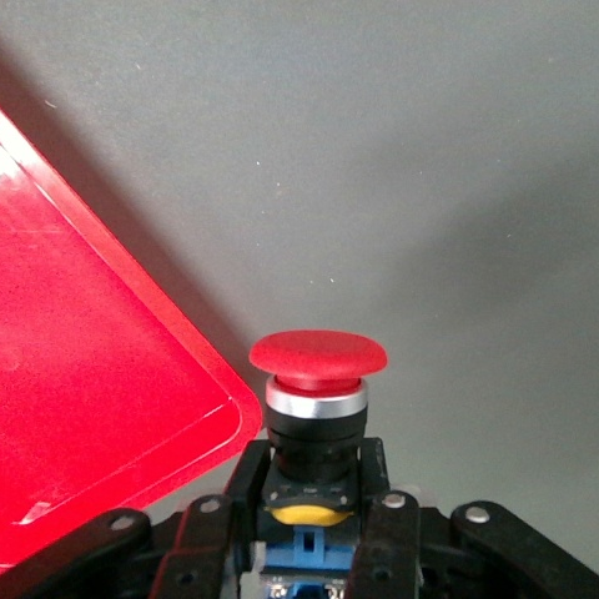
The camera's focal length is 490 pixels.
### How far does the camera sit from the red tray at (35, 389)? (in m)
around 0.263 meters

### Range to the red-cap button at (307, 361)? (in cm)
around 12.3 centimeters

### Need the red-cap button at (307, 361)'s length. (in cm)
around 3.7 centimeters

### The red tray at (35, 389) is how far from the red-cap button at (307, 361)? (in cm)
around 21.5 centimeters

